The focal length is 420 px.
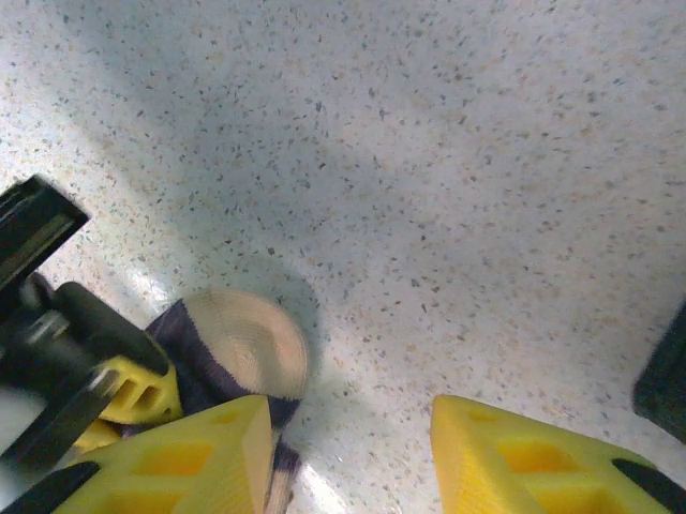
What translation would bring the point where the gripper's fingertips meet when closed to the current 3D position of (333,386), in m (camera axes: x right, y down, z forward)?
(-0.006, 0.025, 0.106)

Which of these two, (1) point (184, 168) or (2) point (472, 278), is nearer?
(2) point (472, 278)

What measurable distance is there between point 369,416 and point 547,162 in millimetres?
141

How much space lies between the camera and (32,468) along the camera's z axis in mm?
114

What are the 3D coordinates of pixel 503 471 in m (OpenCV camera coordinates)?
(0.023, 0.031, 0.060)

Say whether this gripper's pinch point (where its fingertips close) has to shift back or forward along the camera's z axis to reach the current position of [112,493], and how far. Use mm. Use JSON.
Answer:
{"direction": "back", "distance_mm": 35}

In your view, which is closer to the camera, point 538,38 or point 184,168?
point 538,38

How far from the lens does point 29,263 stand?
12.0 centimetres

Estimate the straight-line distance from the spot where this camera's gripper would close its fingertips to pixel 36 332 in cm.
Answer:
9.2

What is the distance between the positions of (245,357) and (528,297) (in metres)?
0.131

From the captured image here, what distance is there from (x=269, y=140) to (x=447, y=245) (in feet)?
0.331

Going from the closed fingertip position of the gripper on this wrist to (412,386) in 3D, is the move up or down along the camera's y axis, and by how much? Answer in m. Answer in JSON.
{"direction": "down", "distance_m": 0.023}

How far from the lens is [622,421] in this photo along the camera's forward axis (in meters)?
0.178

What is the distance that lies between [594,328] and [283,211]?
151 millimetres

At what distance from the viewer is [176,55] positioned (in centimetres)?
21.9

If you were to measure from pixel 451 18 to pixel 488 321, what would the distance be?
0.143 m

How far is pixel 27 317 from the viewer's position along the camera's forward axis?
0.388ft

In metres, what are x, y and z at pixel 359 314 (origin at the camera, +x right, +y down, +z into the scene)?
(0.007, 0.025, 0.198)

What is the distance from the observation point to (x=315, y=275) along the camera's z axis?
0.664 feet

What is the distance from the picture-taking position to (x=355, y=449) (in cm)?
19.6

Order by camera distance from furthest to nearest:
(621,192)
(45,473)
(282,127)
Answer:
(282,127)
(621,192)
(45,473)

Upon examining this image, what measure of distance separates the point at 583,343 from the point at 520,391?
0.034 m

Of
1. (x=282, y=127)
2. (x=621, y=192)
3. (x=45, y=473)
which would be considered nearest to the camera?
(x=45, y=473)

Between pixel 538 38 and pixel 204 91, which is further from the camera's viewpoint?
pixel 204 91

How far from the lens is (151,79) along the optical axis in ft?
0.725

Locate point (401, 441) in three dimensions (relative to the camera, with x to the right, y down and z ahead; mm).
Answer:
(26, 83, 193)

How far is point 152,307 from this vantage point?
216 mm
